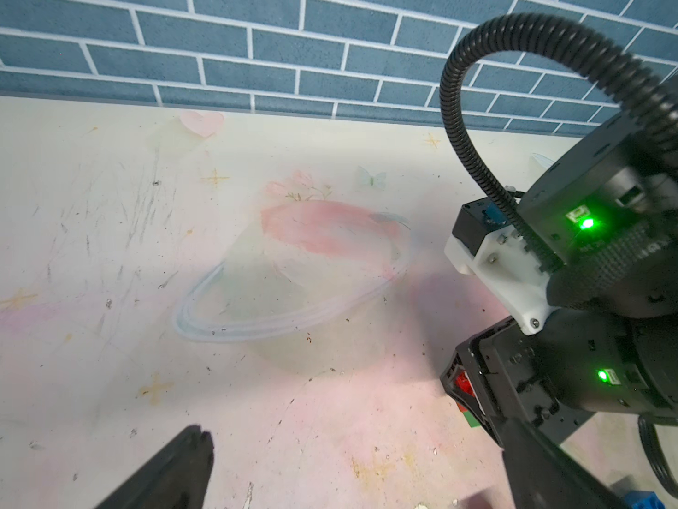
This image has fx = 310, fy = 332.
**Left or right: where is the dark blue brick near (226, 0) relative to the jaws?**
left

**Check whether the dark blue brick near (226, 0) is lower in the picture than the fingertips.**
No.

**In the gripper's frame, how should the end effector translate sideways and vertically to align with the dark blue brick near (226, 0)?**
Left by 14.3 centimetres, then up by 16.5 centimetres.

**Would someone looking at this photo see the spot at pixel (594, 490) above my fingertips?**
No.

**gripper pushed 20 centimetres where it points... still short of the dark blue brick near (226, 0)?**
Yes.

